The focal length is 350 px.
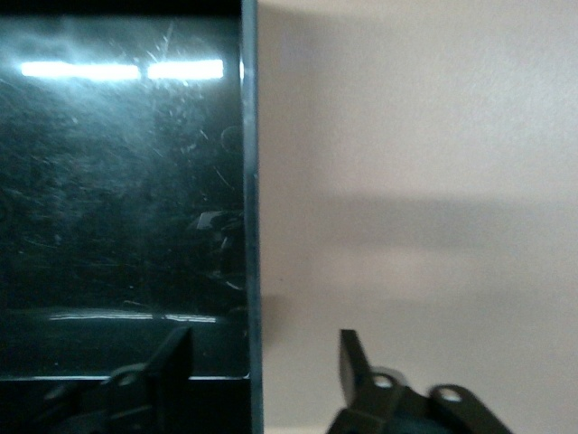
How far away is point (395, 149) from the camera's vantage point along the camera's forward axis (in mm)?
194

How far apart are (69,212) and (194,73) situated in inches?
4.16

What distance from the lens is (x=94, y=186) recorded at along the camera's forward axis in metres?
0.19

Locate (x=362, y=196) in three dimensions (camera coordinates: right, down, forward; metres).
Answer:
(0.040, -0.012, 0.199)

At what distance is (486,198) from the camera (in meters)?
0.20

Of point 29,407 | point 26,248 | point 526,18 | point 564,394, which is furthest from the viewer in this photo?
point 564,394

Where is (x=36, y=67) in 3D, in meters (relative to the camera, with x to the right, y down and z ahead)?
(-0.133, -0.079, 0.181)

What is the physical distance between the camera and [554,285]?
212 mm

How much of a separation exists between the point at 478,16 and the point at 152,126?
181 millimetres

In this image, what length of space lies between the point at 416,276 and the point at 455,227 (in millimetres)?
36

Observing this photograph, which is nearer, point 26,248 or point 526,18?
point 526,18

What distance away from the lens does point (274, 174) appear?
0.20m

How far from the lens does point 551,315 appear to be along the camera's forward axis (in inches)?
8.50

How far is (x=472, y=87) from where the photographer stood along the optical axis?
0.19 metres

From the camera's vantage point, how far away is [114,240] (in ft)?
0.66

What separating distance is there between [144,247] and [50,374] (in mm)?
106

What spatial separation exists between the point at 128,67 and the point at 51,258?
0.12 metres

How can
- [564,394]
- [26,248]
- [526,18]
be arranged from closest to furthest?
[526,18], [26,248], [564,394]

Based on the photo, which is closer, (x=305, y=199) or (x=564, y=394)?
(x=305, y=199)

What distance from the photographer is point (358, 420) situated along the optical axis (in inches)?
3.46

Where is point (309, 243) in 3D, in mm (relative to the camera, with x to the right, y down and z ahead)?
(10, 15, 204)

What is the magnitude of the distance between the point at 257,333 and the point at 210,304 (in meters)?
0.04

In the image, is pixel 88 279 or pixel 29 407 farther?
pixel 88 279
